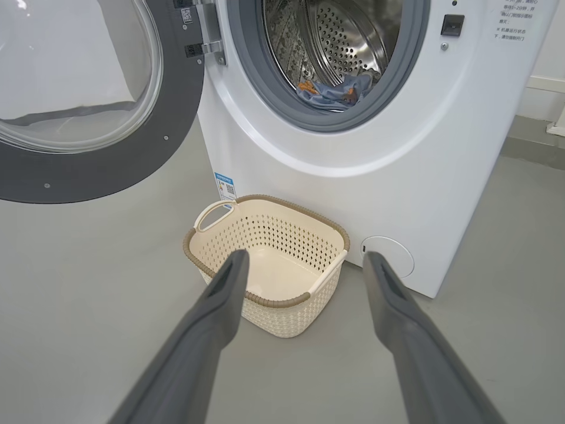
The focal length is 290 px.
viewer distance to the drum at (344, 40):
66.7cm
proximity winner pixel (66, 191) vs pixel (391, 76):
pixel (391, 76)
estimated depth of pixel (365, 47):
65.1cm
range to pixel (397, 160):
41.0cm
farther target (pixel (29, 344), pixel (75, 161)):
pixel (29, 344)
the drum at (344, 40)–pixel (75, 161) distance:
60.3cm
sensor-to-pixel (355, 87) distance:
53.4cm
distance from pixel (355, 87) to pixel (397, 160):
20.3cm
